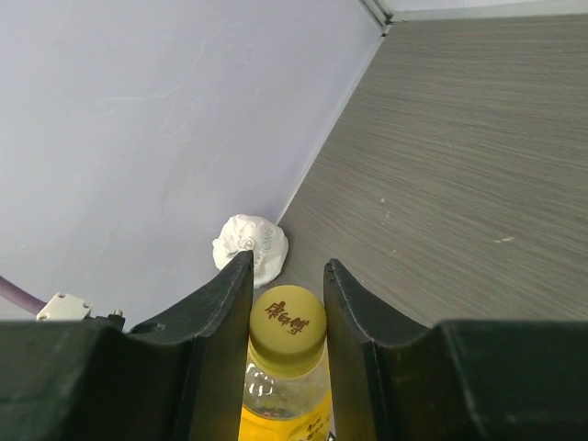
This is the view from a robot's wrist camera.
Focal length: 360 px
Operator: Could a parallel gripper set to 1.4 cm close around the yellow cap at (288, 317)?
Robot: No.
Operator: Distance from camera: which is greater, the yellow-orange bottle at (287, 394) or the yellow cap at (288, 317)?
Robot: Looks like the yellow-orange bottle.
